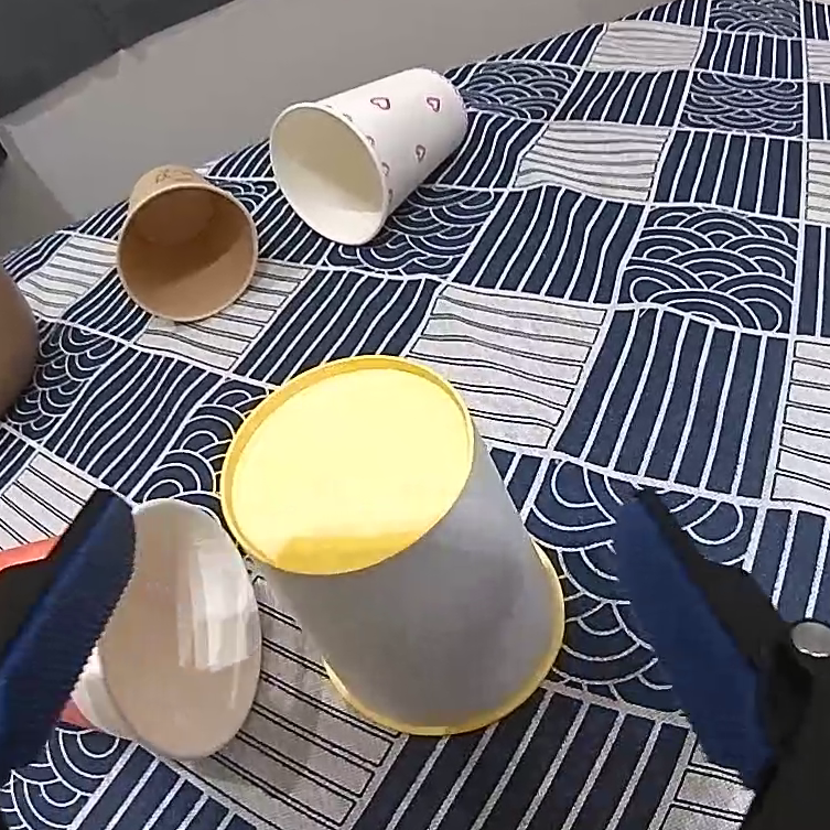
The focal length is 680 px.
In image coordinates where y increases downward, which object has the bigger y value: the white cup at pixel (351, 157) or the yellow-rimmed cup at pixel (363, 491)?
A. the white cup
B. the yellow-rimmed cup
B

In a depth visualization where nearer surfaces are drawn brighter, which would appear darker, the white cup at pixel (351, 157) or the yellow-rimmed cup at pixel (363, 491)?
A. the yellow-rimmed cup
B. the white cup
B

